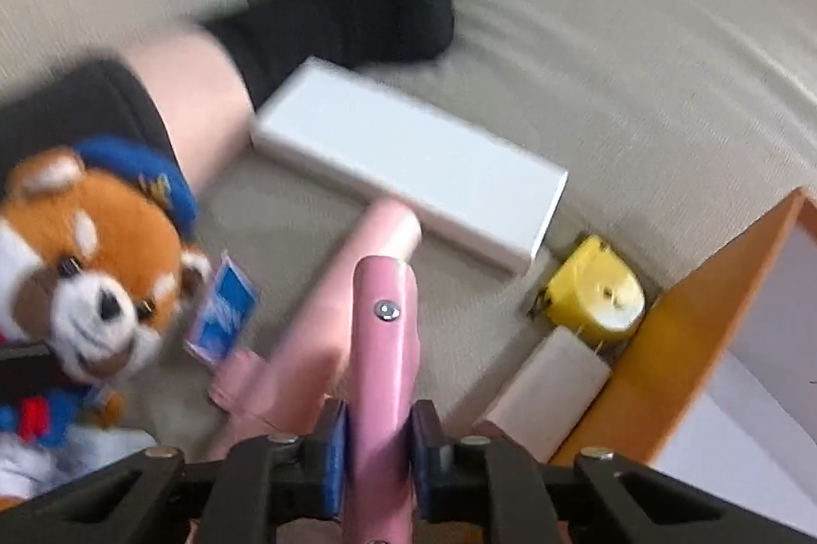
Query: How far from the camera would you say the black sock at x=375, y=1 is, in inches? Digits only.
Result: 12.4
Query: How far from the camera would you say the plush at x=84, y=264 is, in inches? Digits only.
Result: 5.7
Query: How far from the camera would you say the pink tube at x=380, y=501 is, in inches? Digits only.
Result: 4.8
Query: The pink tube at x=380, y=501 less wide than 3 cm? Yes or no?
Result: yes
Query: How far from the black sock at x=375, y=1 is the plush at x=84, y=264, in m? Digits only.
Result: 0.252
